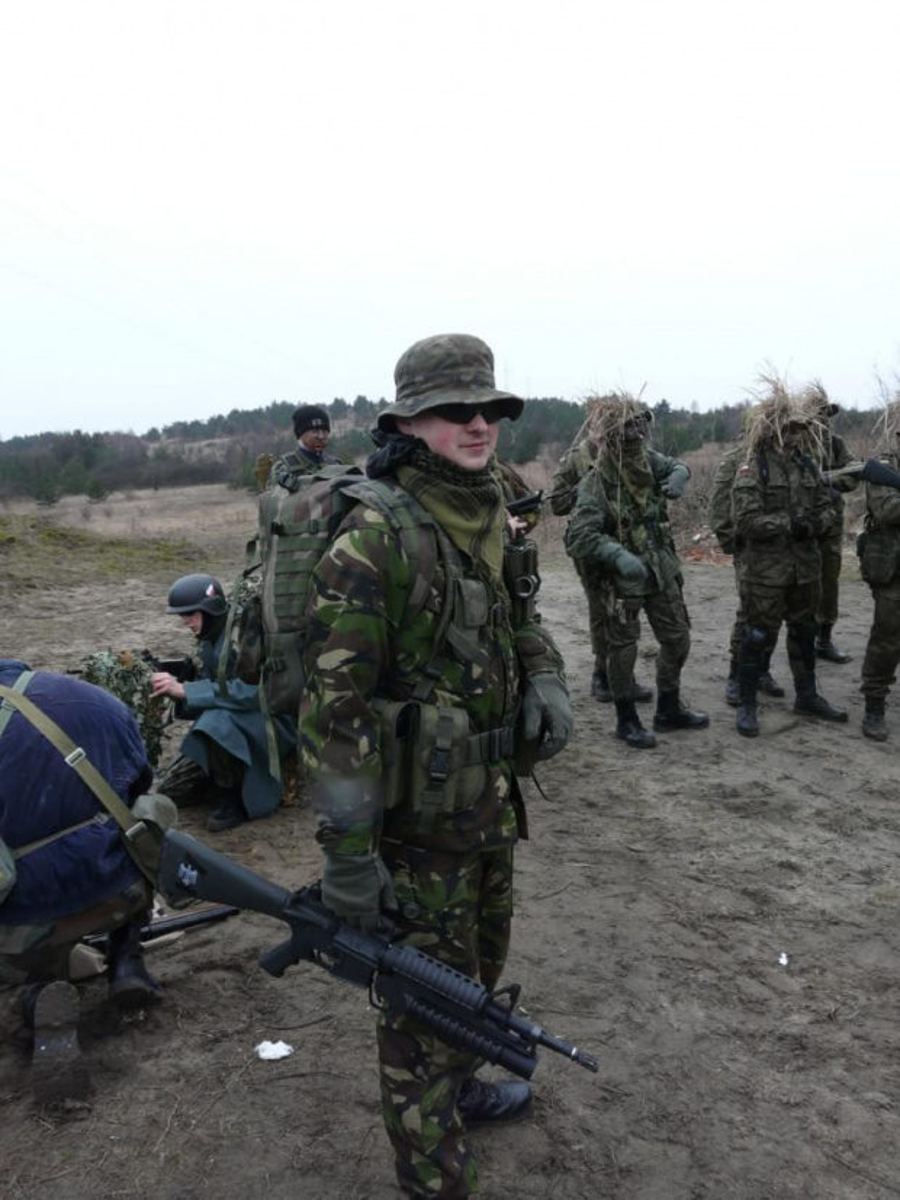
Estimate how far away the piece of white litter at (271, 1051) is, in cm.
303.5
